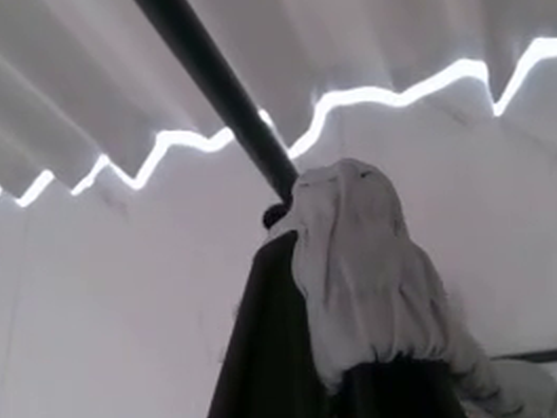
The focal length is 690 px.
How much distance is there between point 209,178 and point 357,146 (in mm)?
335

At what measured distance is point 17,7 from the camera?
1206 millimetres

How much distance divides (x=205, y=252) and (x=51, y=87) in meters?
0.451

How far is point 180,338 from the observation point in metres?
1.362

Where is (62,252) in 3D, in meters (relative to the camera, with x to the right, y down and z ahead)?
(-0.507, 0.104, 1.573)

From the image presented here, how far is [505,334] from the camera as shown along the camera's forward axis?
115.2cm

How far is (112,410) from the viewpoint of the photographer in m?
1.341

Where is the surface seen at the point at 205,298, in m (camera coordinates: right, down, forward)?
(-0.150, 0.187, 1.384)

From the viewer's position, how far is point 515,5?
124.4 centimetres

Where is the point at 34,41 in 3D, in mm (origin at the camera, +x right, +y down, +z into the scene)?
(-450, -307, 1269)

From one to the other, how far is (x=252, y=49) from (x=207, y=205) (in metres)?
0.359

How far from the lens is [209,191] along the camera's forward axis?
1503mm

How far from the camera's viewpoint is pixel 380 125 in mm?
1426

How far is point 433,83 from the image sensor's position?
1.403m

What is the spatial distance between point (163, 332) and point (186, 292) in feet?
0.315

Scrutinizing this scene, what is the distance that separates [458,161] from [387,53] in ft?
0.815

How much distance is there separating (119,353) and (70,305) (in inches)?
7.45

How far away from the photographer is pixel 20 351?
149.0cm
